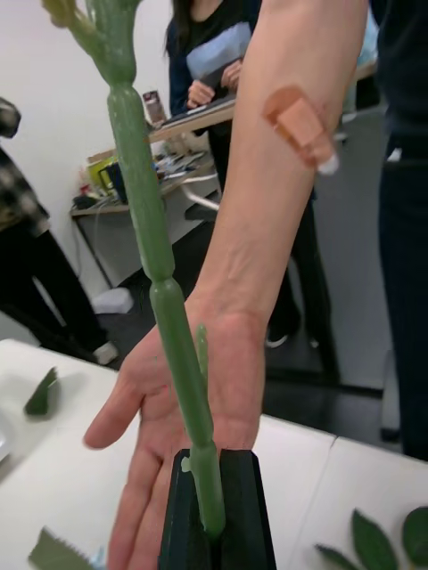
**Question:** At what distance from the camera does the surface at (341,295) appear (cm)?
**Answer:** Approx. 183cm

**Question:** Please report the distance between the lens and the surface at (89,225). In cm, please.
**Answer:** Approx. 252cm

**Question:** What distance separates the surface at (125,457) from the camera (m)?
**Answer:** Approx. 0.48m

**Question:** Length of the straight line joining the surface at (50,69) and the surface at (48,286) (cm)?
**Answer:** Approx. 148cm

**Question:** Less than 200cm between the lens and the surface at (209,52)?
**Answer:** Yes

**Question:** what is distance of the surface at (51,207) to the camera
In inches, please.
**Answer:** Approx. 91in

